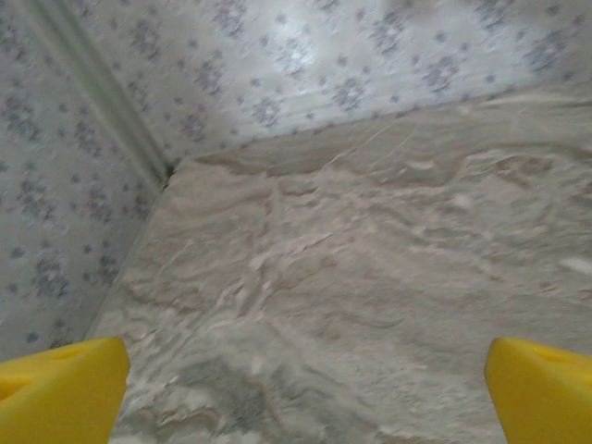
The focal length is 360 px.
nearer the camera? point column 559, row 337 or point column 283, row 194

Point column 559, row 337

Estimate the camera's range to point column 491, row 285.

27.9 cm

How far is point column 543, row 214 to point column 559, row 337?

11.4 cm

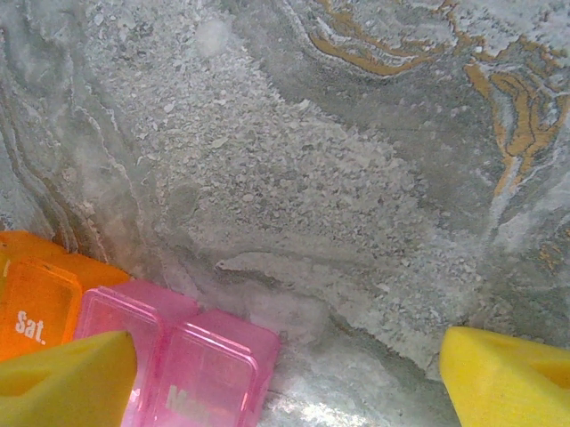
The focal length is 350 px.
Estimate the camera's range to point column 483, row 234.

9.1 cm

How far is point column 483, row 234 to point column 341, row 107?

5.2 cm

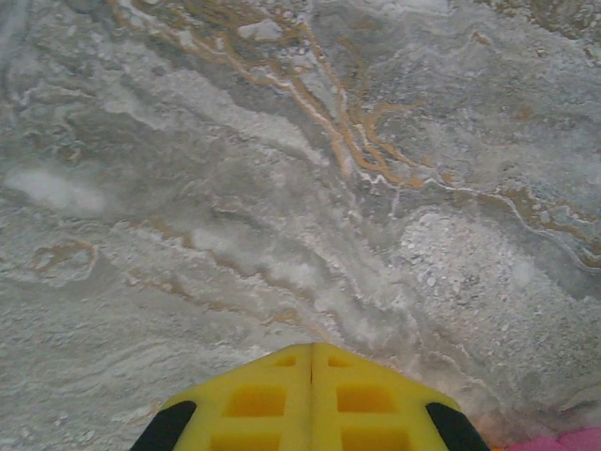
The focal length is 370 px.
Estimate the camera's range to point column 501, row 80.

16.5 cm

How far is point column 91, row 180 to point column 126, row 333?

5.9 cm

